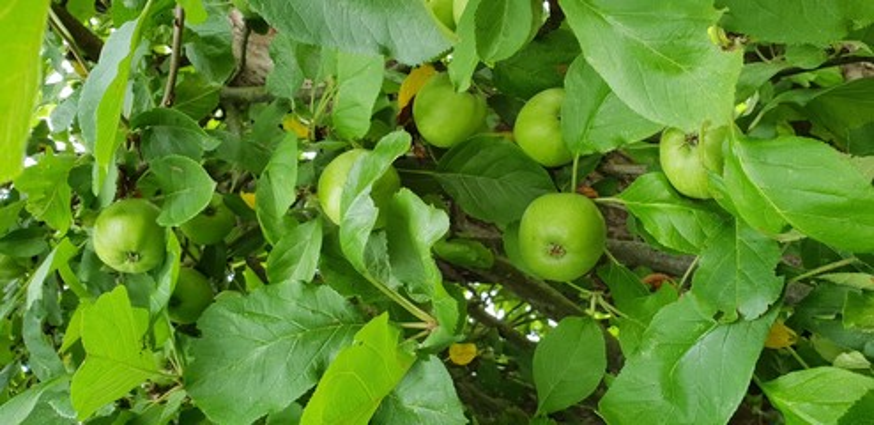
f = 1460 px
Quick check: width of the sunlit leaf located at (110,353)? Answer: Approximately 0.046 m.
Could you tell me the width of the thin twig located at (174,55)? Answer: Approximately 0.007 m.
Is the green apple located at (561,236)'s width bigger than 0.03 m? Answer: Yes.
